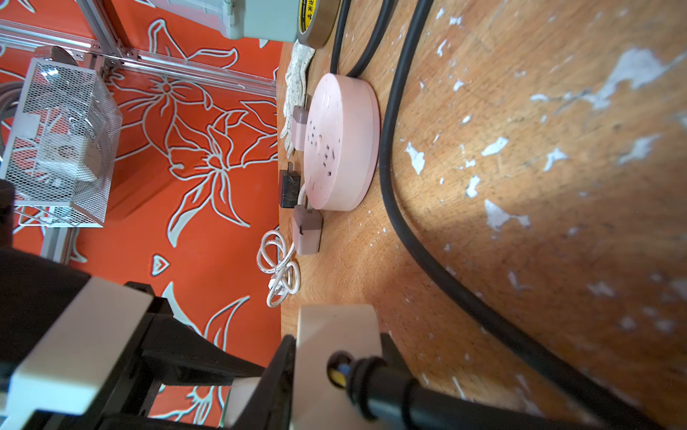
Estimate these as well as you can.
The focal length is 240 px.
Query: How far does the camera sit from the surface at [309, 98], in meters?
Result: That's 0.316 meters.
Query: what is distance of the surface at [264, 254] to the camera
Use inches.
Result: Depth: 16.8 inches.
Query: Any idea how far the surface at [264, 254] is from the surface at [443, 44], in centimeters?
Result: I get 38.7 centimeters.
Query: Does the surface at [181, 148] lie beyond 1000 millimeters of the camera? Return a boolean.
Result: false
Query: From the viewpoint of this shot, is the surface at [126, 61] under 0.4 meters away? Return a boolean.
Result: false
